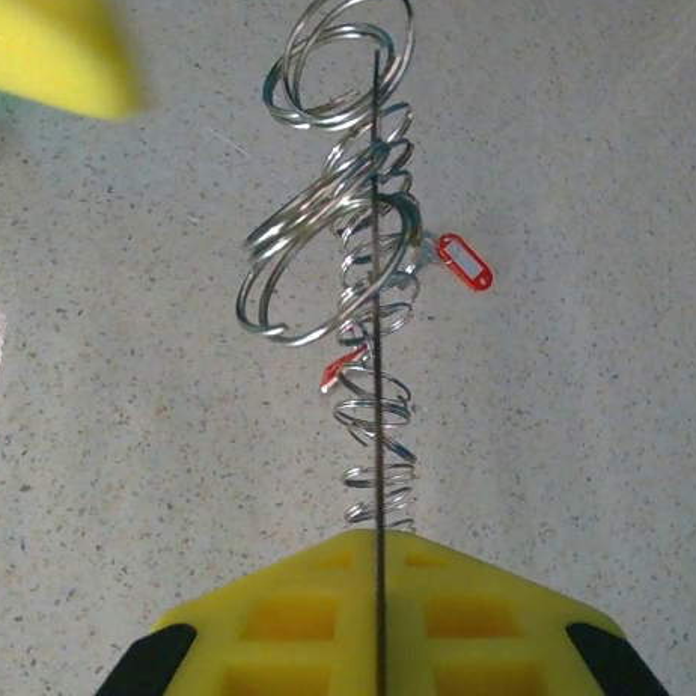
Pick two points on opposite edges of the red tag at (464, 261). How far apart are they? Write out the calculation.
True span ≈ 4.9 cm
Edges: (441, 236), (488, 287)
Span in pixels = √((488 − 441)² + (287 − 236)²) = 69 px
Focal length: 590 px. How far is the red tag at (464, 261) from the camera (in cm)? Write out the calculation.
Depth = focal length × true span ÷ span in pixels = 590 × 4.9 ÷ 69 = 41.9 cm
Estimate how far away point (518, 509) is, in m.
0.366
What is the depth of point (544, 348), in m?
0.413
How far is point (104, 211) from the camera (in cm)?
36.6
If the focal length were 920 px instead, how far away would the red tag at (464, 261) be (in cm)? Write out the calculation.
Depth = focal length × true span ÷ span in pixels = 920 × 4.9 ÷ 69 = 65.3 cm
